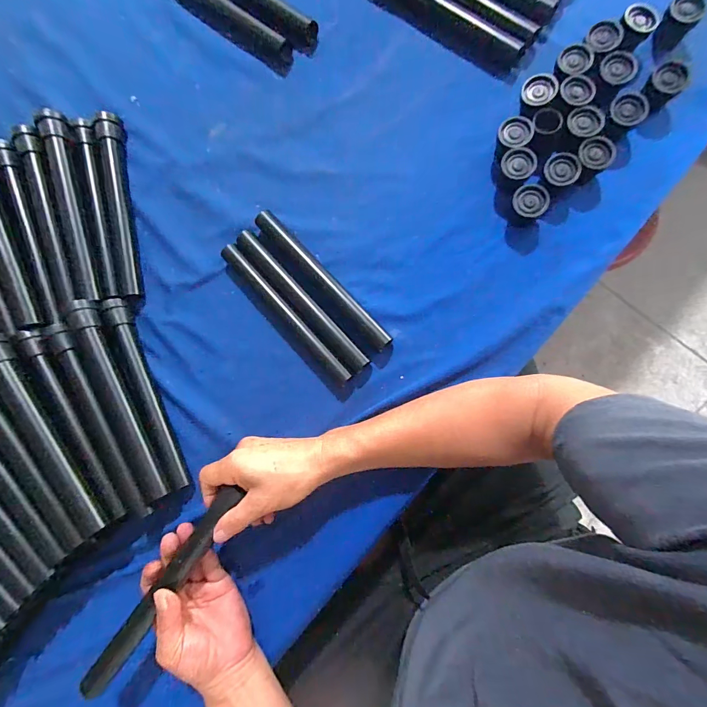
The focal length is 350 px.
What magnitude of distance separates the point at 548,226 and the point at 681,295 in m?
0.873

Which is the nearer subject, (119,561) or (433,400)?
(433,400)

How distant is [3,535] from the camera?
378 mm

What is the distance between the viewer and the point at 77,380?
1.335 feet

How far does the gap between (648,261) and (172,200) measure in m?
1.178

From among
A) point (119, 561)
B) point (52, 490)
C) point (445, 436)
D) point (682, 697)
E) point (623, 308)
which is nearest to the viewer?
point (682, 697)

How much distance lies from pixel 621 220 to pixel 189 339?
0.517 m

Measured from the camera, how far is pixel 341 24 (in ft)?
1.457

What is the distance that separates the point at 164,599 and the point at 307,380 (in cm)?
25.0

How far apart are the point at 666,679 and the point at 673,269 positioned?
45.69 inches

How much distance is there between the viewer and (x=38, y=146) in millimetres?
433

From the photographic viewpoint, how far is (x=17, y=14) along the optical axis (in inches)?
20.52

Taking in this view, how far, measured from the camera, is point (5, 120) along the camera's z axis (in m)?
0.512

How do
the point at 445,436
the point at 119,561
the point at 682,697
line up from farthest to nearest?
the point at 119,561, the point at 445,436, the point at 682,697

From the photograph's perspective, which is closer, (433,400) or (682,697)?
(682,697)

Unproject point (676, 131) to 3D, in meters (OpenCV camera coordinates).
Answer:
(0.338, -0.232, 0.366)

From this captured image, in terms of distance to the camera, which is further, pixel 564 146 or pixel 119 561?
pixel 119 561

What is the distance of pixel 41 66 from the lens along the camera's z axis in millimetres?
516

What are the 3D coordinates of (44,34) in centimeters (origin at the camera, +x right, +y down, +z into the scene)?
(-45.5, -47.0, 51.5)

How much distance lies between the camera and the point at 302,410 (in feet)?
1.350

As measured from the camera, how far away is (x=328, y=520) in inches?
16.70

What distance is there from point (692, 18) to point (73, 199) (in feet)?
2.324

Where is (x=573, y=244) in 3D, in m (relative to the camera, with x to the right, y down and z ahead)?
(0.241, -0.120, 0.383)
